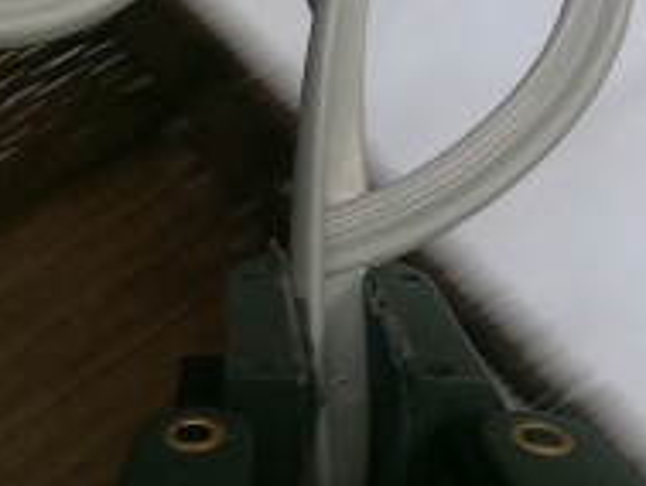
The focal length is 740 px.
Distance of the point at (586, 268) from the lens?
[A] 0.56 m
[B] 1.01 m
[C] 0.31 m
[C] 0.31 m
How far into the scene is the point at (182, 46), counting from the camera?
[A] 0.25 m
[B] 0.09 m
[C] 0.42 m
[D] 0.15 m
[A] 0.25 m
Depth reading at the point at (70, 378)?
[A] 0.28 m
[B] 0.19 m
[A] 0.28 m
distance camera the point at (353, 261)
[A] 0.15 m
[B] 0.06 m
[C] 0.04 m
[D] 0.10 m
[D] 0.10 m
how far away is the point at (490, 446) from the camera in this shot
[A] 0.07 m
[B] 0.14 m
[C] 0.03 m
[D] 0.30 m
[A] 0.07 m
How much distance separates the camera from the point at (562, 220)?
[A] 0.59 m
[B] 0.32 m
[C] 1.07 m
[B] 0.32 m
